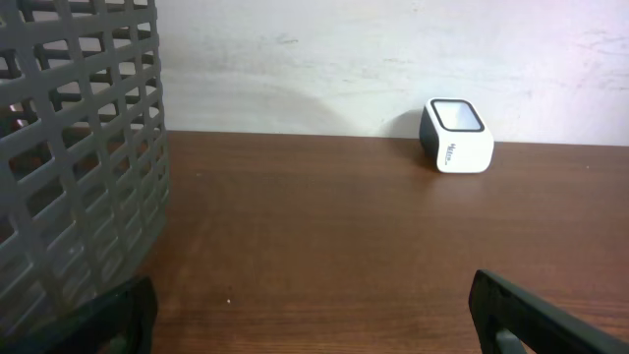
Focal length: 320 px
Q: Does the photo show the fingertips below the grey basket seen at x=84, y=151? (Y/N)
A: Y.
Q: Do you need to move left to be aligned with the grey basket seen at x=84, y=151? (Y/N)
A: Y
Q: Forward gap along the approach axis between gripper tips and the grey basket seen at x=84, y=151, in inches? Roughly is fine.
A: Around 5 in to go.
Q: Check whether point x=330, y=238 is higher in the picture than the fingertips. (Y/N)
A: Y.
